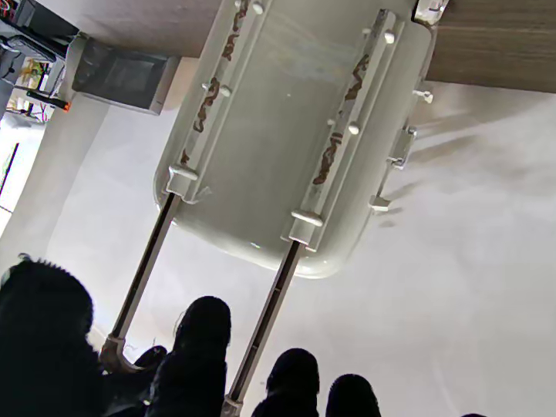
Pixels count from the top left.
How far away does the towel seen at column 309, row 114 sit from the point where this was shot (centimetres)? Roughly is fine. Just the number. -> not found
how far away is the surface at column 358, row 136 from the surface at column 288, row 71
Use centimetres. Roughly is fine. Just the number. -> 7
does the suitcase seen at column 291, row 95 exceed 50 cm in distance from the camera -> no
